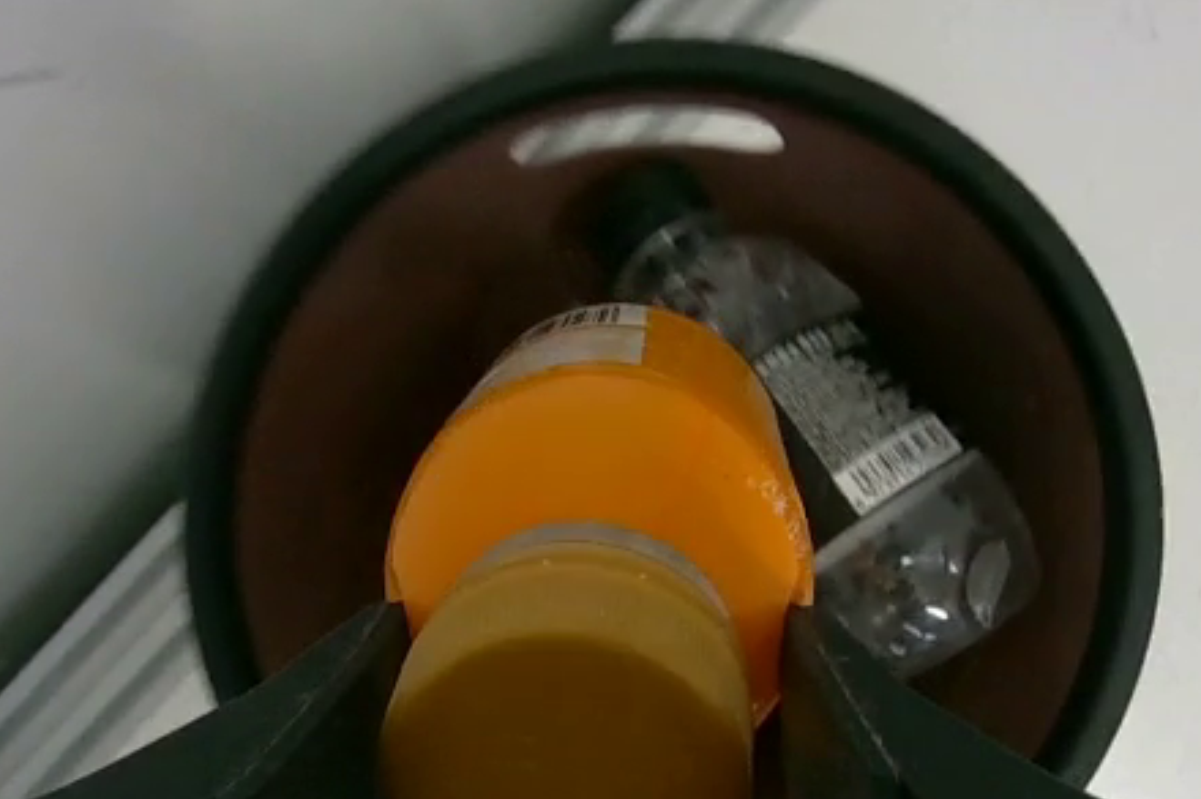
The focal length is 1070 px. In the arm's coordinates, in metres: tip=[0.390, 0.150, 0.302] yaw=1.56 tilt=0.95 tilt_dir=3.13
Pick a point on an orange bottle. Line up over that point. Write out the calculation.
Orange bottle: at (607, 459)
Spot straight below the gripper: (595, 628)
Error right in the image ≈ 0.002 m
Error up in the image ≈ 0.022 m
Image right, in the arm's axes = (cos(yaw), sin(yaw)) = (cos(1.56), sin(1.56)) = (0.011, 1.000)
Image up, in the arm's axes = (-sin(yaw), cos(yaw)) = (-1.000, 0.011)
Move = error right × image right + error up × image up = 0.002 × (0.011, 1.000) + 0.022 × (-1.000, 0.011) = (-0.022, 0.002) m
Target = tip + move = (0.390, 0.150) + (-0.022, 0.002) = (0.368, 0.152) m
Distance to move = √((-0.022)² + 0.002²) = 0.022 m
Lined up to begin with (within 0.02 m)? 0.022 ≥ 0.02, so no
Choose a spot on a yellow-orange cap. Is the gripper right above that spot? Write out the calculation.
Yellow-orange cap: at (566, 764)
Spot straight below the gripper: (595, 628)
Error right in the image ≈ -0.002 m
Error up in the image ≈ -0.012 m
Image right, in the arm's axes = (cos(yaw), sin(yaw)) = (cos(1.56), sin(1.56)) = (0.011, 1.000)
Image up, in the arm's axes = (-sin(yaw), cos(yaw)) = (-1.000, 0.011)
Move = error right × image right + error up × image up = -0.002 × (0.011, 1.000) + (-0.012) × (-1.000, 0.011) = (0.012, -0.002) m
Target = tip + move = (0.390, 0.150) + (0.012, -0.002) = (0.402, 0.148) m
Distance to move = √(0.012² + (-0.002)²) = 0.012 m
Lined up (within 0.02 m)? 0.012 < 0.02, so yes
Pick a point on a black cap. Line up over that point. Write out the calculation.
Black cap: at (645, 205)
Spot straight below the gripper: (595, 628)
Error right in the image ≈ 0.007 m
Error up in the image ≈ 0.101 m
Image right, in the arm's axes = (cos(yaw), sin(yaw)) = (cos(1.56), sin(1.56)) = (0.011, 1.000)
Image up, in the arm's axes = (-sin(yaw), cos(yaw)) = (-1.000, 0.011)
Move = error right × image right + error up × image up = 0.007 × (0.011, 1.000) + 0.101 × (-1.000, 0.011) = (-0.101, 0.008) m
Target = tip + move = (0.390, 0.150) + (-0.101, 0.008) = (0.289, 0.158) m
Distance to move = √((-0.101)² + 0.008²) = 0.101 m
Lined up to begin with (within 0.02 m)? 0.101 ≥ 0.02, so no
